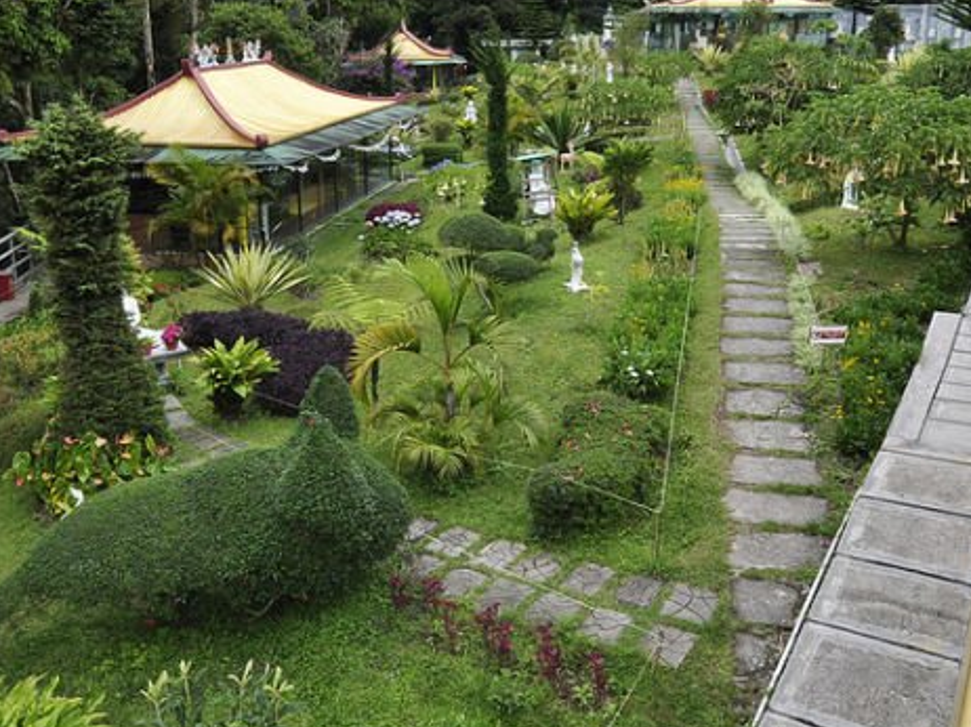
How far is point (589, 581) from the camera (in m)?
5.586
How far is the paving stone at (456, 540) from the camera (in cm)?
612.1
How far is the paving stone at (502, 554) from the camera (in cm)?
595.7
